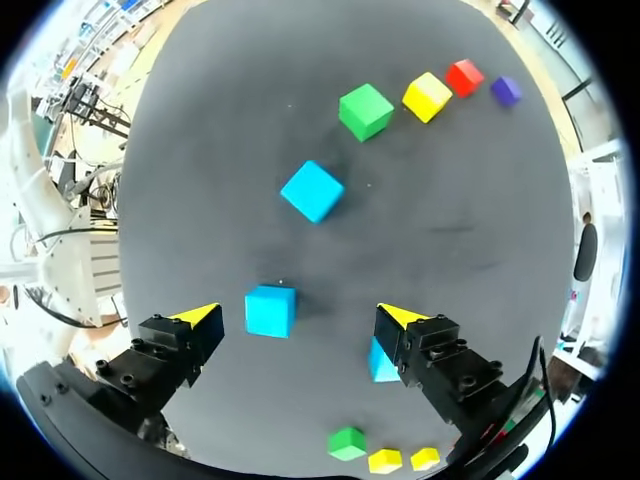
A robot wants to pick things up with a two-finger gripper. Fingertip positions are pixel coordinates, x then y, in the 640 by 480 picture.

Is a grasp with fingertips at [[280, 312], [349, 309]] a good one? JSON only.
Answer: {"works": false, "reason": "finger_hits_object"}

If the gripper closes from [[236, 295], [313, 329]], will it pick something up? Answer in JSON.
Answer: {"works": true}

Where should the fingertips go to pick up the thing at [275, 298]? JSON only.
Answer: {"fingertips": [[244, 302], [309, 309]]}

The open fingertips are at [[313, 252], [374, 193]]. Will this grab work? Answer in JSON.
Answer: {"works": false, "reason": "slips"}

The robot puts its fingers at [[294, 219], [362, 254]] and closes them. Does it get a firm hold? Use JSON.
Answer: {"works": false, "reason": "finger_hits_object"}

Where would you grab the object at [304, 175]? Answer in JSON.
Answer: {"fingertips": [[289, 173], [342, 221]]}

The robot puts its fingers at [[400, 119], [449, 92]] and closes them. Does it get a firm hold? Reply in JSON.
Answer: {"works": true}

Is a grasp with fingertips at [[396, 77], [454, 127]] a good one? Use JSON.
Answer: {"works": true}

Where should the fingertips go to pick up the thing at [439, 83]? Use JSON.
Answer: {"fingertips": [[403, 82], [447, 121]]}

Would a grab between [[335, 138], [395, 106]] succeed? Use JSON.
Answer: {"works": true}

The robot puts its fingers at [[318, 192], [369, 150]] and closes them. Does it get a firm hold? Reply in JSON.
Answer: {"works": false, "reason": "finger_hits_object"}

